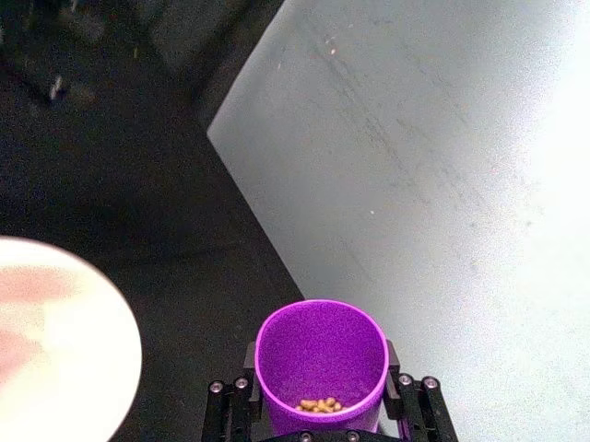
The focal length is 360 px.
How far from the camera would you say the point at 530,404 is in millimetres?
591

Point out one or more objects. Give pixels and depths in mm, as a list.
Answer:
- cup (322, 354): 165 mm

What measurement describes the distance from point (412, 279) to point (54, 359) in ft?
1.943

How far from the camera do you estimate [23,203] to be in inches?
12.36

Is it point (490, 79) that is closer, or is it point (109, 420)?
point (109, 420)

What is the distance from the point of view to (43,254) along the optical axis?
0.217 m

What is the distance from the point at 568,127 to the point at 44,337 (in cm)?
68.7

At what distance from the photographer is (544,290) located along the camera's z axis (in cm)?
56.9

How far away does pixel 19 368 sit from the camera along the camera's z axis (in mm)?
226

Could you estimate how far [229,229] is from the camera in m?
0.463

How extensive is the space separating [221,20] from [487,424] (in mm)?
936

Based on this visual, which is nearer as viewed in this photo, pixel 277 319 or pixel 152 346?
pixel 277 319

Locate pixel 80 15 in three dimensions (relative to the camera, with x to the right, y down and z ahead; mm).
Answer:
(-185, -179, 311)

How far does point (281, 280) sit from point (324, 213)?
0.345 m

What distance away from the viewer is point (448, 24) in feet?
2.045

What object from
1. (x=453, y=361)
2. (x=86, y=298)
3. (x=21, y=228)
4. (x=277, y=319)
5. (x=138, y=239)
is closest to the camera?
(x=277, y=319)

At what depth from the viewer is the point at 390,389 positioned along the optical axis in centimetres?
13.7

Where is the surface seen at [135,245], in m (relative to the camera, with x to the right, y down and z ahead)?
(-0.159, 0.024, 0.362)
